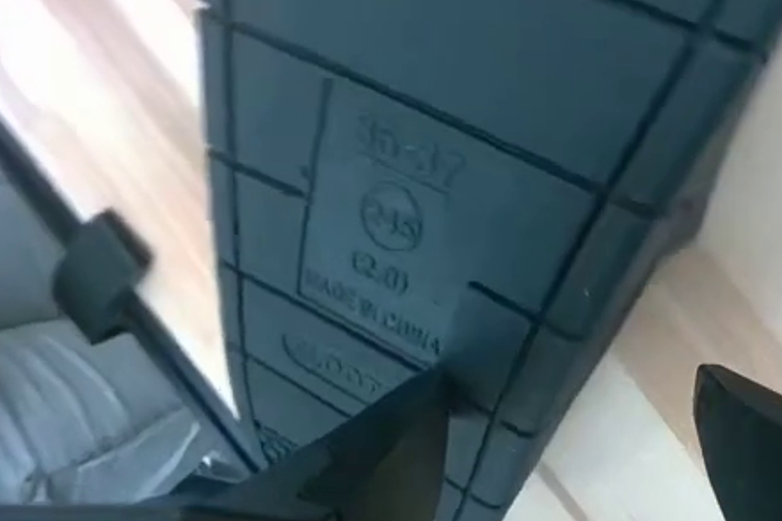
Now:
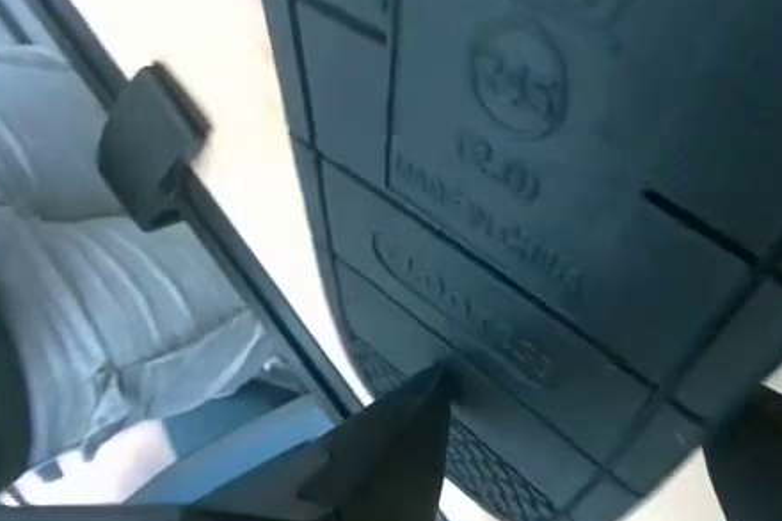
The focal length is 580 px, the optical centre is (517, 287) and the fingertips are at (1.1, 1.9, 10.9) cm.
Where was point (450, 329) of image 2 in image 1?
[345, 401]
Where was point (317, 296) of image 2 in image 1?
[227, 392]
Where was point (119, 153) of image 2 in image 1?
[73, 283]
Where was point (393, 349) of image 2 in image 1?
[295, 430]
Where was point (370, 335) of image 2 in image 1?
[274, 421]
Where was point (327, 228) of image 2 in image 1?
[242, 332]
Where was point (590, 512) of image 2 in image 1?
out of view
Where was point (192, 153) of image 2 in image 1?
[137, 278]
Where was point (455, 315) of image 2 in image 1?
[350, 388]
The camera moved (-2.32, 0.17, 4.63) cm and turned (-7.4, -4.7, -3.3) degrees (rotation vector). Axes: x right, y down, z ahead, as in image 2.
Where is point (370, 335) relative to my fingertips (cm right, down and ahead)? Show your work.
In image 1: (274, 421)
Lens distortion: small
Corrected for the turn = (274, 421) rotated by (7.4, 4.7, 3.3) degrees = (327, 329)
Parallax in x = 327 - 370 = -43 px
Pixels from centre = 327 - 517 = -190 px
Depth = (focal length * move right - pixels from centre * move ahead) / parallax = (580 * (-2.32) - (-190) * 4.63) / (-43) = (-1345.6 - (-879.7)) / (-43) = -465.9 / (-43) = 10.8 cm
Right of the camera = (x - centre x) * depth / focal length = (370 - 517) * 10.8 / 580 = -2.7 cm
Down from the camera = (y - centre y) * depth / focal length = (335 - 287) * 10.8 / 580 = 0.9 cm
Offset = (right, down, depth) - fingertips = (-2.7, 0.9, 10.8) - (1.1, 1.9, 10.9) = (-3.8, -1.0, -0.1) cm
Between the fingers? maybe
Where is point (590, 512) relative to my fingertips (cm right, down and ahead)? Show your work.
In image 1: out of view, so can't triangulate
Depth ~ 10.6 cm
Right of the camera = (x - centre x) * depth / focal length = (590 - 517) * 10.6 / 580 = 1.3 cm
Down from the camera = (y - centre y) * depth / focal length = (512 - 287) * 10.6 / 580 = 4.1 cm
Offset = (right, down, depth) - fingertips = (1.3, 4.1, 10.6) - (1.1, 1.9, 10.9) = (0.2, 2.2, -0.3) cm
Between the fingers? no
